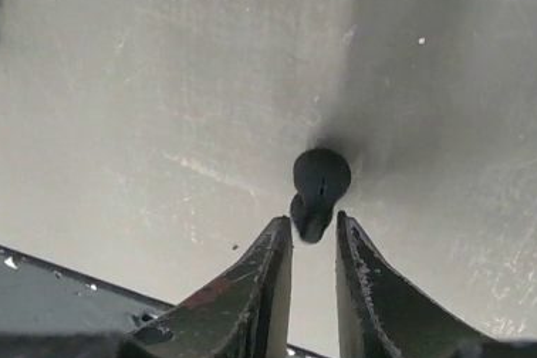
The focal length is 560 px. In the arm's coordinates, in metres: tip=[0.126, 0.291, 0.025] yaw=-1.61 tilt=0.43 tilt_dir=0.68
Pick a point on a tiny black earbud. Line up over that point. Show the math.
Tiny black earbud: at (320, 169)
Where the gripper would land: (314, 227)
Offset right in the image ≈ -0.002 m
Offset up in the image ≈ 0.014 m
Image right, in the arm's axes = (cos(yaw), sin(yaw)) = (cos(-1.61), sin(-1.61)) = (-0.039, -0.999)
Image up, in the arm's axes = (-sin(yaw), cos(yaw)) = (0.999, -0.039)
Move = offset right × image right + offset up × image up = -0.002 × (-0.039, -0.999) + 0.014 × (0.999, -0.039) = (0.014, 0.001) m
New position = tip + move = (0.126, 0.291) + (0.014, 0.001) = (0.140, 0.292) m
Length of the move = √(0.014² + 0.001²) = 0.014 m
Lined up to begin with (within 0.02 m)? 0.014 < 0.02, so yes
